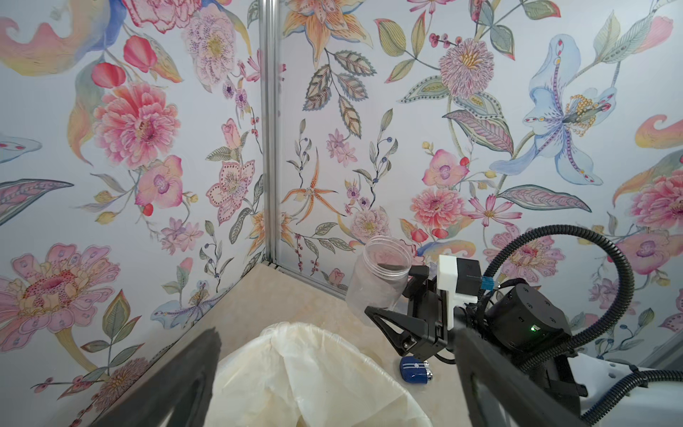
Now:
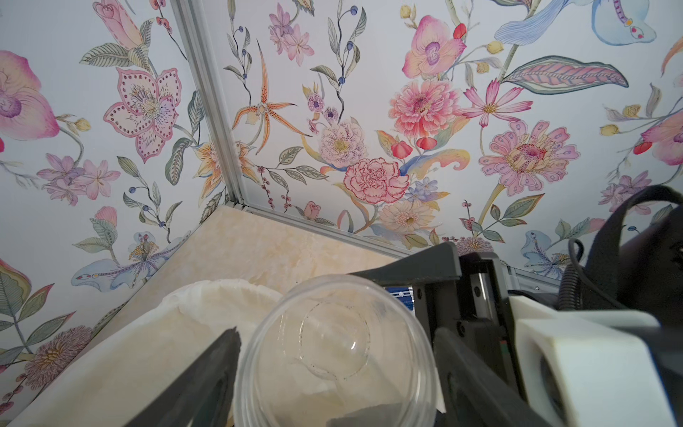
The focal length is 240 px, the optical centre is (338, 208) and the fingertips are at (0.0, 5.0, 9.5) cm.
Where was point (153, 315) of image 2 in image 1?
[257, 341]
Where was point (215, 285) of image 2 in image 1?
[295, 326]
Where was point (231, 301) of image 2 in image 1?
[304, 339]
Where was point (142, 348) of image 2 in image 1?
[247, 366]
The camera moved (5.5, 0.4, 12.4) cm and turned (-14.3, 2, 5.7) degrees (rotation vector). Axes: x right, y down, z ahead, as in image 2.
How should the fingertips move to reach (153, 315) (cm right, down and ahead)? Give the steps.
Same point in image 1: (257, 341)
Lens distortion: small
Corrected for the turn = (257, 341) rotated by (14.3, -2, -5.7) degrees = (266, 279)
Disparity in x = 266 - 153 = 113 px
Pixels from centre = 266 - 338 = -72 px
Depth = (focal length * move right - pixels from centre * move ahead) / disparity = (240 * 5.5 - (-72) * 12.4) / 113 = (1320 - (-892.8)) / 113 = 2212.8 / 113 = 19.6 cm
Right of the camera: about -15.1 cm
Down from the camera: about 8.2 cm
Offset = (right, down, depth) - fingertips = (-15.1, 8.2, 19.6) - (0.0, 5.0, 9.5) = (-15.1, 3.2, 10.1) cm
Between the fingers? no
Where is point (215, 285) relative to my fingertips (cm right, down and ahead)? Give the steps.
Same point in image 1: (295, 326)
Lens distortion: small
Corrected for the turn = (295, 326) rotated by (14.3, -2, -5.7) degrees = (299, 263)
Disparity in x = 299 - 215 = 84 px
Pixels from centre = 299 - 338 = -39 px
Depth = (focal length * move right - pixels from centre * move ahead) / disparity = (240 * 5.5 - (-39) * 12.4) / 84 = (1320 - (-483.6)) / 84 = 1803.6 / 84 = 21.5 cm
Right of the camera: about -11.1 cm
Down from the camera: about 6.5 cm
Offset = (right, down, depth) - fingertips = (-11.1, 6.5, 21.5) - (0.0, 5.0, 9.5) = (-11.1, 1.5, 12.0) cm
Between the fingers? no
